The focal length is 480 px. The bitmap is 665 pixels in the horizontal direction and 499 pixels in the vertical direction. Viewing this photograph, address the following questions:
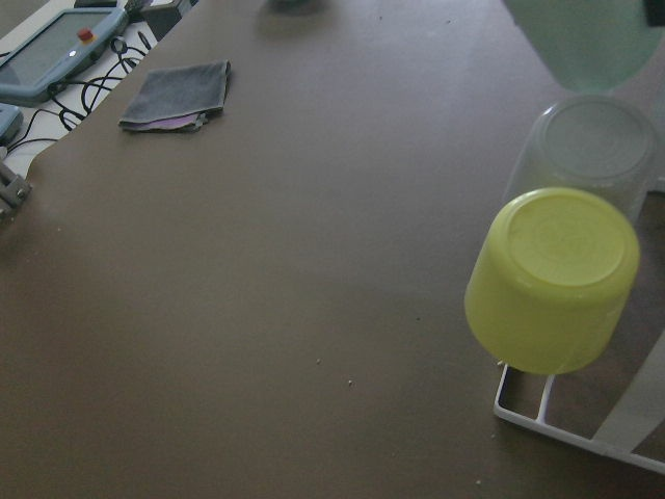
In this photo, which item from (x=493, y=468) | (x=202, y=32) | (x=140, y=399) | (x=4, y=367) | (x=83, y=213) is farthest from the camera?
(x=202, y=32)

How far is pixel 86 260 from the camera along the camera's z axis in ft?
1.54

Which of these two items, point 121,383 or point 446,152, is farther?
point 446,152

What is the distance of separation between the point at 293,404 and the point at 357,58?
1.395 ft

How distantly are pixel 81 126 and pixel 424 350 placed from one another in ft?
1.76

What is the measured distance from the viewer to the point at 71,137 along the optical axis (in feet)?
2.02

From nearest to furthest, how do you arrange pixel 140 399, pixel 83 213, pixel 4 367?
pixel 140 399, pixel 4 367, pixel 83 213

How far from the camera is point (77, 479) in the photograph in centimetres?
34.6

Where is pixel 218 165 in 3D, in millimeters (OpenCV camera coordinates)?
(-121, -92, 512)

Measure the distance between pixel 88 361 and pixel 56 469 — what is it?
83 mm

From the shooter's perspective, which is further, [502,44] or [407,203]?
[502,44]

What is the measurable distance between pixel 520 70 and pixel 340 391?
0.38m

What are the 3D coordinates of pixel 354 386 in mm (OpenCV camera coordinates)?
(15, 93, 337)

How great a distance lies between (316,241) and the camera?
416 millimetres

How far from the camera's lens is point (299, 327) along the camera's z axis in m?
0.37

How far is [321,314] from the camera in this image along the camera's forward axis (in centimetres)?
37.5

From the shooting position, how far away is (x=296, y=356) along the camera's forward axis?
1.182 feet

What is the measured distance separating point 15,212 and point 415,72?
18.88 inches

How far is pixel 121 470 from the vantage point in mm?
343

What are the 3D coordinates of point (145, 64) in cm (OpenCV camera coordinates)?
(-26.8, -26.8, 69.1)

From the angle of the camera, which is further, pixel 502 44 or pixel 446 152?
pixel 502 44

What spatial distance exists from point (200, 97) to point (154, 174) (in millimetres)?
150

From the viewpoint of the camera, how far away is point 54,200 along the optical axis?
0.54 metres
